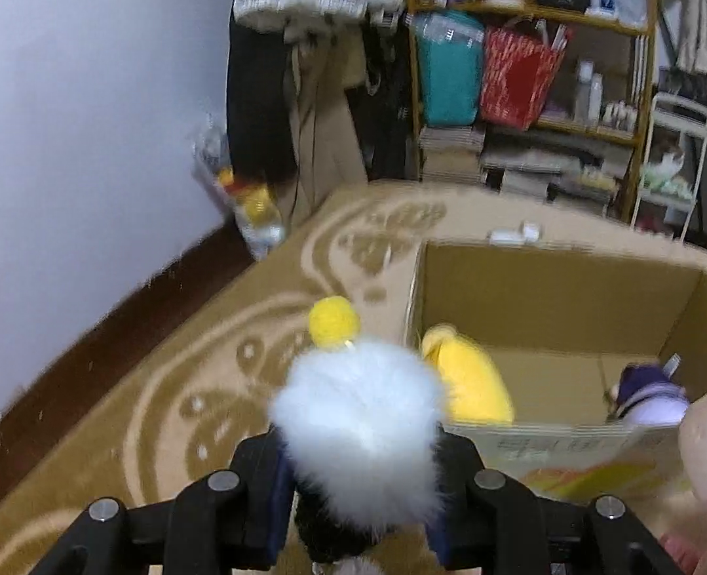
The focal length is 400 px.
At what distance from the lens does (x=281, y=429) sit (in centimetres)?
9.0

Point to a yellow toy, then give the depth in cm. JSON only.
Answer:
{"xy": [469, 377], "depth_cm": 24.8}

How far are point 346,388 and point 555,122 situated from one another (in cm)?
114.9

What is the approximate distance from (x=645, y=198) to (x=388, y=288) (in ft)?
3.238

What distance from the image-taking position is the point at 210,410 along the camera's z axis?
32.4cm

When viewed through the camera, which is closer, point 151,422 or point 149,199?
point 151,422

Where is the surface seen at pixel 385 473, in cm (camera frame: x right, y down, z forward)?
(0.7, 3.9, 8.0)

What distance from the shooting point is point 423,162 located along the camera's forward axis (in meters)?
1.178

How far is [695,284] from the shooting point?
241 mm

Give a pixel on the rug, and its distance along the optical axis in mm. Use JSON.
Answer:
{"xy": [164, 430], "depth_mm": 308}

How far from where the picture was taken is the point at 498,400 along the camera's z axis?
0.248 meters

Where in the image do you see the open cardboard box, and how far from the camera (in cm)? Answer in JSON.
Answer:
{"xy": [557, 292], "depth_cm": 28.1}

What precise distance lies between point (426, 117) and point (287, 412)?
3.776ft

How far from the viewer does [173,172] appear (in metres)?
1.088

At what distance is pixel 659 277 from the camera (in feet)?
0.817

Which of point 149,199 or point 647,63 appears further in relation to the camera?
point 149,199

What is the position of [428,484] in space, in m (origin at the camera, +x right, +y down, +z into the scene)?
(0.016, 0.043, 0.079)

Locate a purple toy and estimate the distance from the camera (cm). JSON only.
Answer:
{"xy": [650, 400], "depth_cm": 22.1}

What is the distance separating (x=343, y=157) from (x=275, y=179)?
0.212 m

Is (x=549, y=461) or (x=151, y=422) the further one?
(x=151, y=422)

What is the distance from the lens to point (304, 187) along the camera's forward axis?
1.207m

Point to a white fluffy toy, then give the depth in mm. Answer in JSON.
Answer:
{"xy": [361, 435], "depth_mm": 83}
